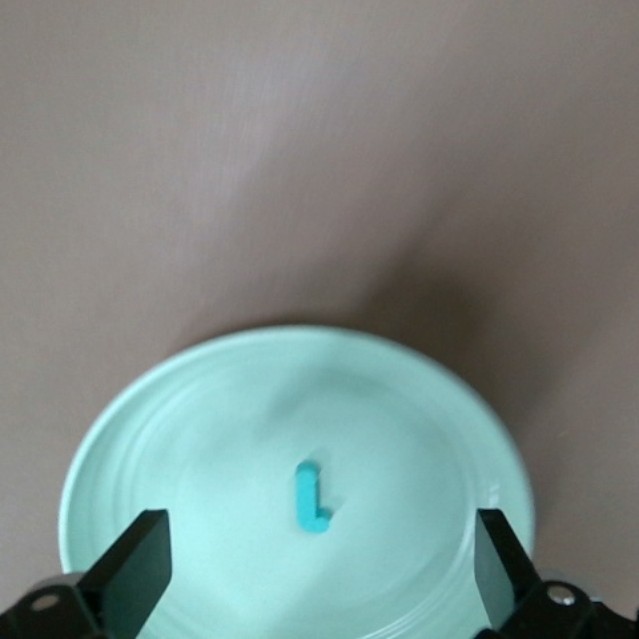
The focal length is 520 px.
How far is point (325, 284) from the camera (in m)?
0.209
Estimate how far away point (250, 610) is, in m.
0.241
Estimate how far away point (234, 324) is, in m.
0.211
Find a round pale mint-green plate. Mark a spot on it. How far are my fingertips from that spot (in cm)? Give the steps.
Where the fingertips would meet: at (324, 520), depth: about 16.4 cm
Round pale mint-green plate: at (207, 439), depth: about 21.8 cm
Ahead = object depth - fingertip depth = 21.8 - 16.4 = 5.4 cm
Right of the fingertips: about -5.3 cm
Down from the fingertips: about -1.4 cm
Total distance = sqrt(ahead^2 + right^2 + down^2) = sqrt(5.4^2 + (-5.3)^2 + (-1.4)^2) = 7.7 cm
